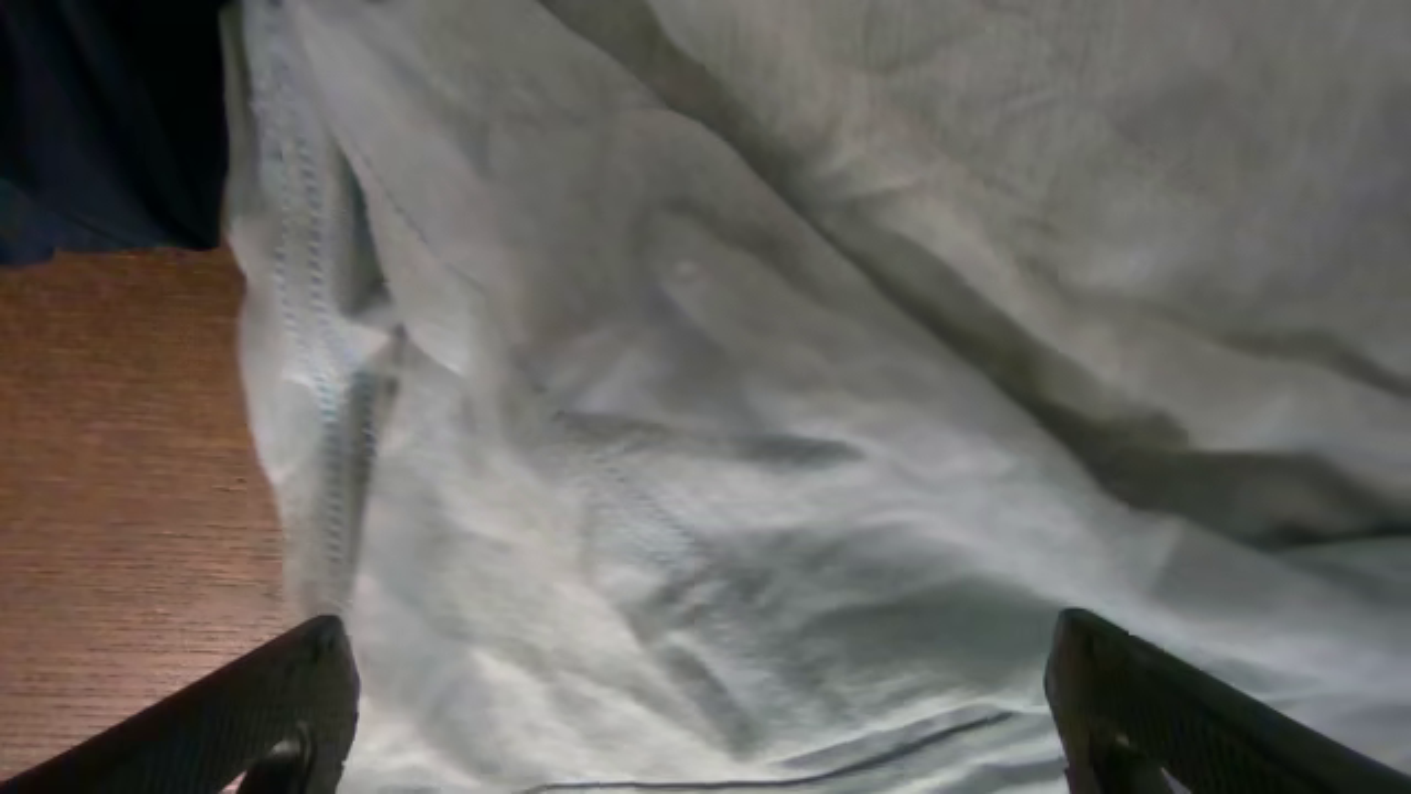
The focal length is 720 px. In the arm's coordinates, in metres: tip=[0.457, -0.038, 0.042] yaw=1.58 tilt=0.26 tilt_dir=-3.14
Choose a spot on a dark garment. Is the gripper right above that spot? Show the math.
Dark garment: at (111, 62)
Where the gripper would land: (702, 525)
Error right in the picture ≈ -0.082 m
Error up in the picture ≈ 0.078 m
Picture right, in the arm's axes = (cos(yaw), sin(yaw)) = (cos(1.58), sin(1.58)) = (-0.009, 1.000)
Picture up, in the arm's axes = (-sin(yaw), cos(yaw)) = (-1.000, -0.009)
Move = error right · picture right + error up · picture up = -0.082 · (-0.009, 1.000) + 0.078 · (-1.000, -0.009) = (-0.077, -0.083) m
Target = tip + move = (0.457, -0.038) + (-0.077, -0.083) = (0.380, -0.121) m
Distance to move = √((-0.077)² + (-0.083)²) = 0.113 m
Lined up (within 0.02 m)? 0.113 ≥ 0.02, so no
